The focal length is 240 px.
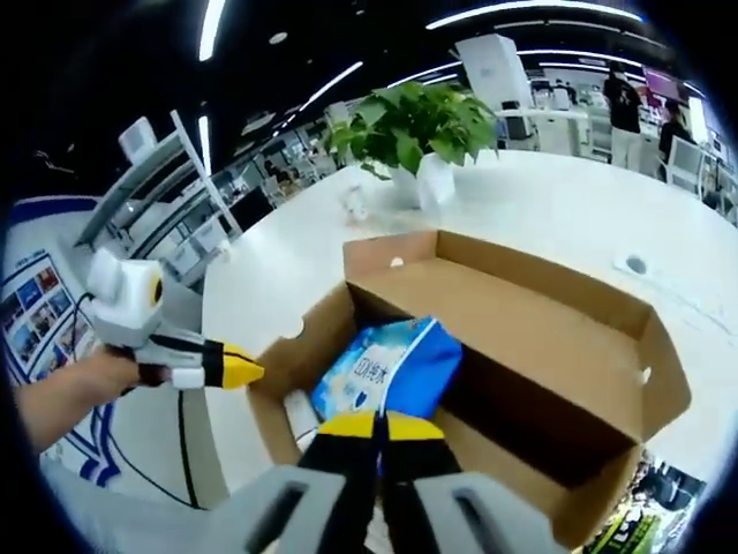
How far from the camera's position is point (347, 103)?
4830 mm

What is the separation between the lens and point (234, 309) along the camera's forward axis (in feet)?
1.764

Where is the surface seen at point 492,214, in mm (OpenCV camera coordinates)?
(221, -162, 419)

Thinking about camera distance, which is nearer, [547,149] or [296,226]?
[296,226]

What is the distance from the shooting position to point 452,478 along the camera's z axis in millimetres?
56

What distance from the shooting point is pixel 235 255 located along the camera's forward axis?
3.089 feet

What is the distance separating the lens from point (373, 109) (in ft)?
1.098

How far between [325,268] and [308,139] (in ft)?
20.440

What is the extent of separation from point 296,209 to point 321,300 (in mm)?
973

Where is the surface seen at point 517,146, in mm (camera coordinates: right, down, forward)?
(2304, -2537, 3018)

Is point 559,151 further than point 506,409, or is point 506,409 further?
point 559,151

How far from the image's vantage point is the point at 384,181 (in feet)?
2.737

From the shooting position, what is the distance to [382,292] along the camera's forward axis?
0.224m

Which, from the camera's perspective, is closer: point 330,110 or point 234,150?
point 234,150

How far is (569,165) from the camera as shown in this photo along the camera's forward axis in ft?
1.601

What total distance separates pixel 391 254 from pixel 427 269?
47 millimetres

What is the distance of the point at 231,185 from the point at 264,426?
622.7cm
